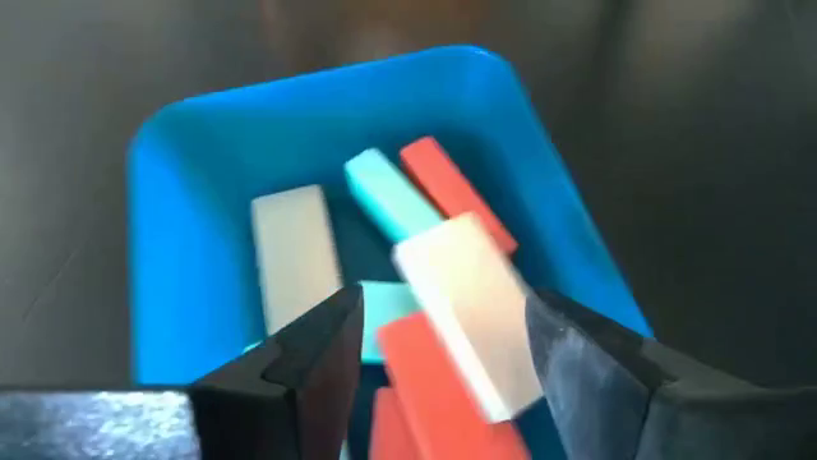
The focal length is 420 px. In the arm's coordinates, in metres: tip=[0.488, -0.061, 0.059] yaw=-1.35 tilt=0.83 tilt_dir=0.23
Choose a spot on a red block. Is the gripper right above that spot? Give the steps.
Red block: at (432, 170)
Spot straight below the gripper: (448, 311)
Error right in the picture ≈ -0.004 m
Error up in the picture ≈ 0.057 m
Picture right, in the arm's axes = (cos(yaw), sin(yaw)) = (cos(-1.35), sin(-1.35)) = (0.219, -0.976)
Picture up, in the arm's axes = (-sin(yaw), cos(yaw)) = (0.976, 0.219)
Move = error right · picture right + error up · picture up = -0.004 · (0.219, -0.976) + 0.057 · (0.976, 0.219) = (0.055, 0.016) m
New position = tip + move = (0.488, -0.061) + (0.055, 0.016) = (0.543, -0.045) m
Length of the move = √(0.055² + 0.016²) = 0.057 m
Lined up (within 0.02 m)? 0.057 ≥ 0.02, so no
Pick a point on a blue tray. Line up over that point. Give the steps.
Blue tray: at (245, 142)
Spot straight below the gripper: (448, 311)
Error right in the picture ≈ -0.071 m
Error up in the picture ≈ 0.065 m
Picture right, in the arm's axes = (cos(yaw), sin(yaw)) = (cos(-1.35), sin(-1.35)) = (0.219, -0.976)
Picture up, in the arm's axes = (-sin(yaw), cos(yaw)) = (0.976, 0.219)
Move = error right · picture right + error up · picture up = -0.071 · (0.219, -0.976) + 0.065 · (0.976, 0.219) = (0.048, 0.084) m
New position = tip + move = (0.488, -0.061) + (0.048, 0.084) = (0.536, 0.023) m
Length of the move = √(0.048² + 0.084²) = 0.097 m
Already lined up (within 0.02 m)? 0.097 ≥ 0.02, so no
